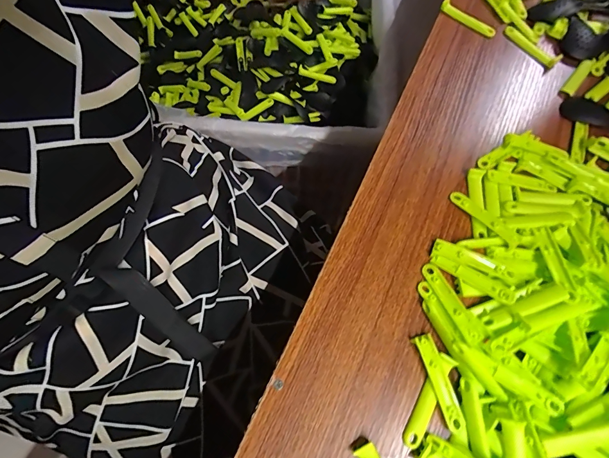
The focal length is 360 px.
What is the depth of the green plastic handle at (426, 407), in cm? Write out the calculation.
Edge pixels: (448, 356), (407, 447)
True span ≈ 8.0 cm
Apparent span = sqrt((448 - 407)^2 + (447 - 356)^2) = 100 px
Distance from the camera = focal length * true span / apparent span = 360 * 8.0 / 100 = 28.8 cm
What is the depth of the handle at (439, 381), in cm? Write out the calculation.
Edge pixels: (421, 335), (465, 441)
True span ≈ 9.3 cm
Apparent span = sqrt((465 - 421)^2 + (441 - 335)^2) = 115 px
Distance from the camera = focal length * true span / apparent span = 360 * 9.3 / 115 = 29.1 cm
